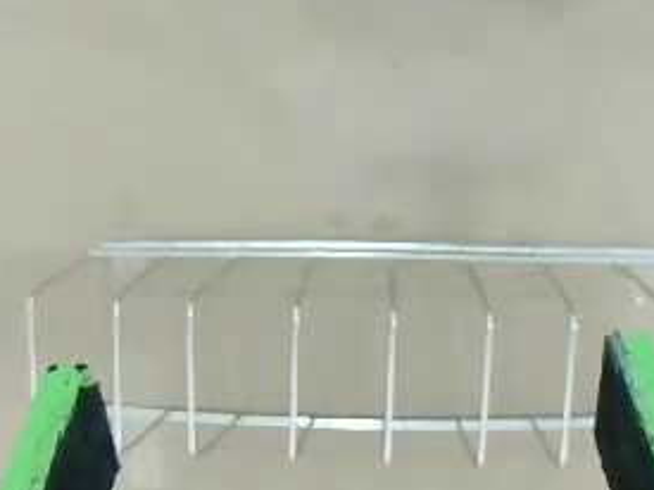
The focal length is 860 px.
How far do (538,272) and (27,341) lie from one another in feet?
0.899

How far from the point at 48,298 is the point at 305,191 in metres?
0.151

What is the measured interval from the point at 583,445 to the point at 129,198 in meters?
0.269

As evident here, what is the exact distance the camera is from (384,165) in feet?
1.399

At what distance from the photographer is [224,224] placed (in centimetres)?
43.6

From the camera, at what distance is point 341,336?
1.431ft

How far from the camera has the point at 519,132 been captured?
419 mm

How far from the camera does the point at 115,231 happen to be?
0.443 meters

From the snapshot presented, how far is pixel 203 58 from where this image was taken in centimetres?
43.1

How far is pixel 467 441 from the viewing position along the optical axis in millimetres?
436

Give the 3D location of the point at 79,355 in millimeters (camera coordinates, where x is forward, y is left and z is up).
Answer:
(451, 133, -60)

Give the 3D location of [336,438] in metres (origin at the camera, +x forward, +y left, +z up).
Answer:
(0.442, -0.004, -0.101)

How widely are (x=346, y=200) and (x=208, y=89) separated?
90 millimetres

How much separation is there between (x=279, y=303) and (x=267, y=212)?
0.151ft

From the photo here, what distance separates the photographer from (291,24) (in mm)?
425

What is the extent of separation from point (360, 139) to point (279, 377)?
128 millimetres

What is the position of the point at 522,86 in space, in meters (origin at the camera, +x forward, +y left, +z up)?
(0.417, -0.097, 0.078)

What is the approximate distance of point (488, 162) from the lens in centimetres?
42.2
